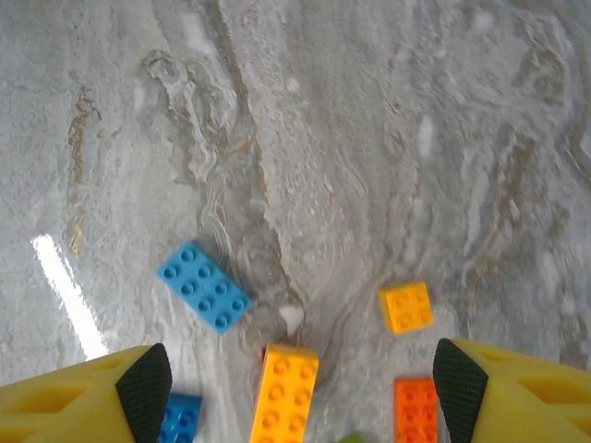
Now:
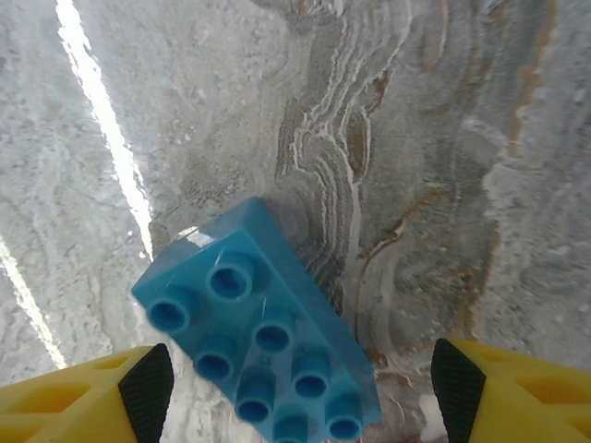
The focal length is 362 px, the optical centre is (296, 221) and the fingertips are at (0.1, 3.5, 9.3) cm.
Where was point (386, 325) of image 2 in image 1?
[252, 278]
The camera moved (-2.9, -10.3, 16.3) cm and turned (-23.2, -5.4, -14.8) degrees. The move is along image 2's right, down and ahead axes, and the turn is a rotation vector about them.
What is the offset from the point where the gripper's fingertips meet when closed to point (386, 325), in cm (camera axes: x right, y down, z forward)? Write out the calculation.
In image 1: (252, 278)
Lens distortion: small
Without the rotation = (252, 278) rotated by (23.2, 5.4, 14.8) degrees = (292, 122)
Disparity in y = 122 − 325 = -203 px
Pixels from centre = 122 − 221 = -99 px
Depth = (focal length × move down − pixels from centre × move ahead) / disparity = (362 × (-10.3) − (-99) × 16.3) / (-203) = (-3728.6 − (-1613.7)) / (-203) = -2114.9 / (-203) = 10.4 cm
Right of the camera = (x − centre x) × depth / focal length = (386 − 296) × 10.4 / 362 = 2.6 cm
Down from the camera = (y − centre y) × depth / focal length = (325 − 221) × 10.4 / 362 = 3.0 cm
From the fingertips = (right, down, depth) − fingertips = (2.6, 3.0, 10.4) − (0.1, 3.5, 9.3) = (2.5, -0.5, 1.1) cm
Would closing now pinch that exact spot? maybe
